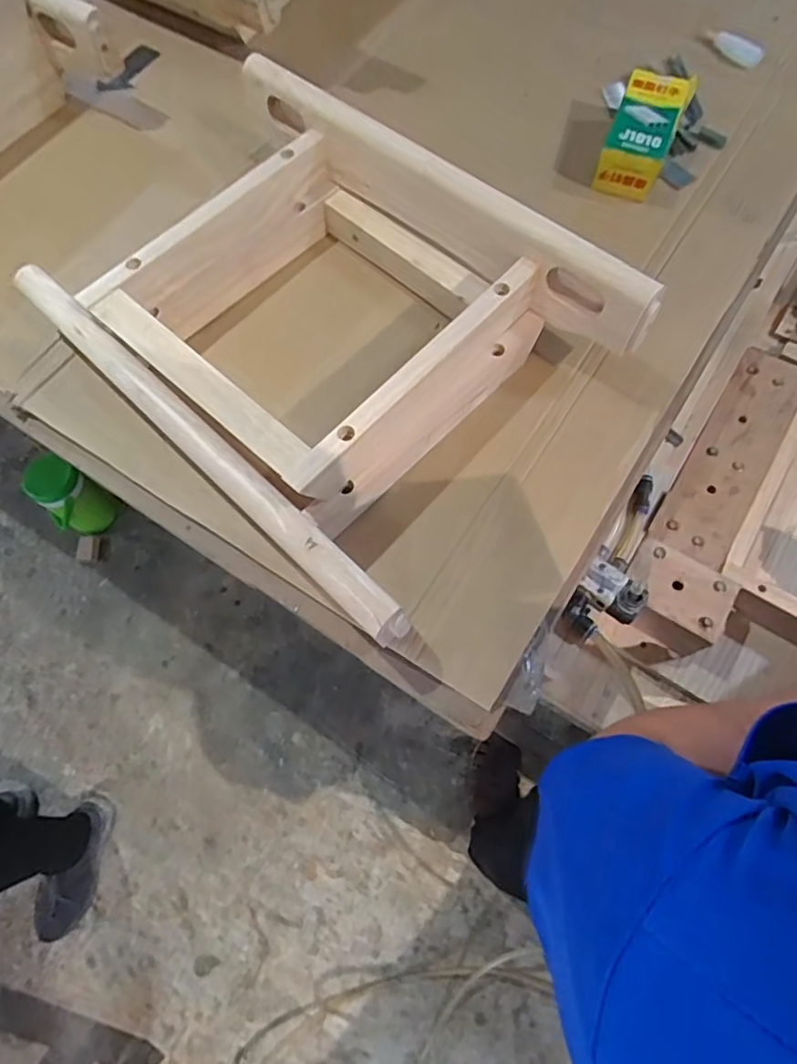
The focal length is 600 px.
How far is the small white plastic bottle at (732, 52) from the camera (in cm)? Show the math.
Edge pixels: (707, 35), (763, 59)
Real span ≈ 7.5 cm
Span in pixels = √((763 − 707)² + (59 − 35)²) = 61 px
Distance from the camera = focal length × real span ÷ span in pixels = 600 × 7.5 ÷ 61 = 73.8 cm
